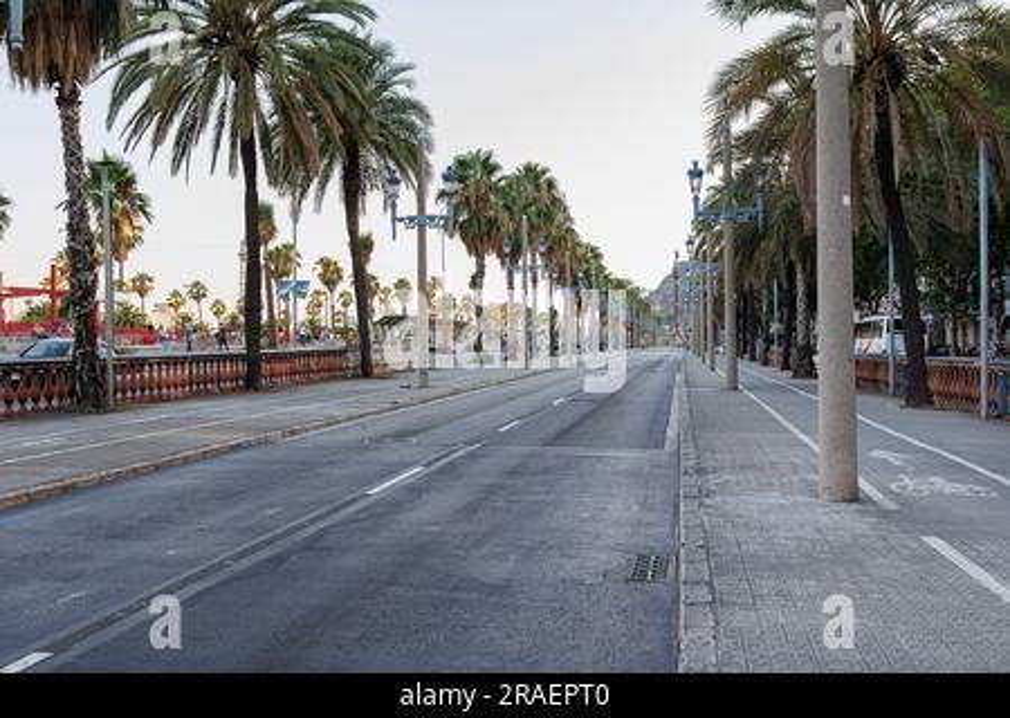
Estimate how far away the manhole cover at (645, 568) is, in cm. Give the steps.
Endpoints: (630, 569), (667, 569)
True span ≈ 28.6 cm
Span in the image = 667 − 630 = 37 px
Focal length ≈ 1050 px
Distance from the camera = focal length × true span / span in the image = 1050 × 28.6 / 37 = 811.6 cm
